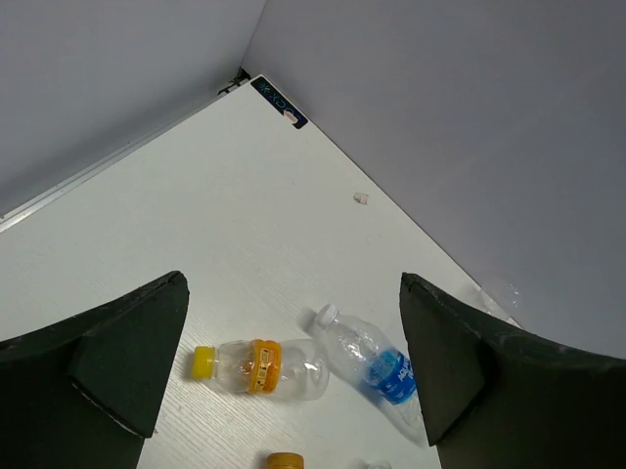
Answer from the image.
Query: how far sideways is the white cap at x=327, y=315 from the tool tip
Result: 3.1 cm right.
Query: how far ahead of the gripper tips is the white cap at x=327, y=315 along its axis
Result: 14.3 cm.
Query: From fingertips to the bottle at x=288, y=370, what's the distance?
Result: 30.9 cm.
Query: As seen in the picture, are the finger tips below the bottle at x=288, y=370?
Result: No.
